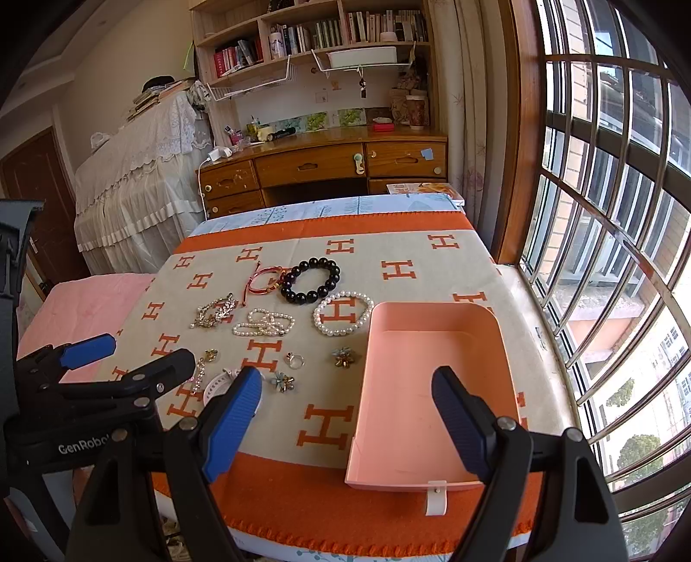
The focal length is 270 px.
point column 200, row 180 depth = 1.077 m
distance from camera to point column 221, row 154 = 1.092 m
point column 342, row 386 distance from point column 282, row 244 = 0.314 m
